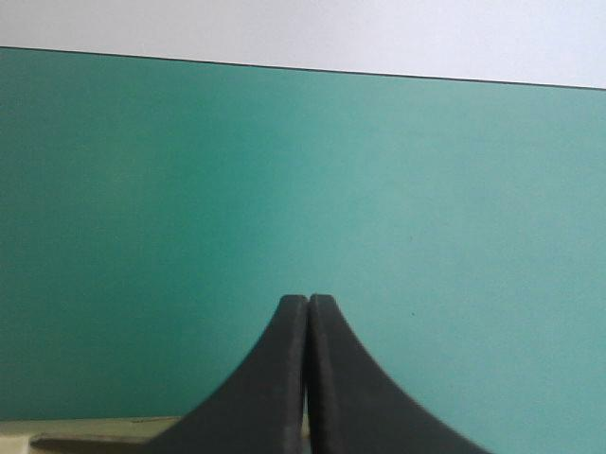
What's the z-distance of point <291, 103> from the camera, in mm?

394mm.

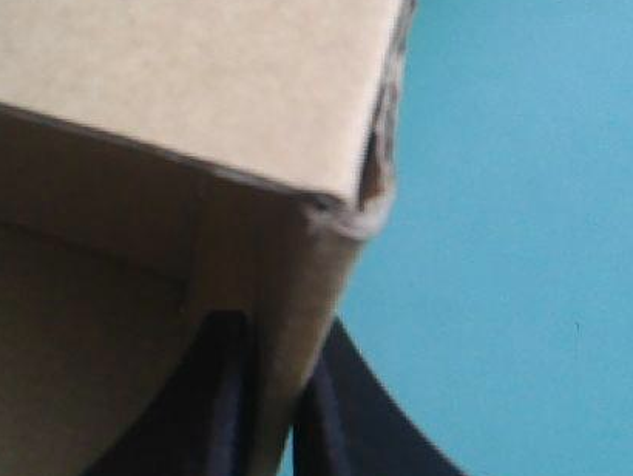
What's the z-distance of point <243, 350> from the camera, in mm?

106mm.

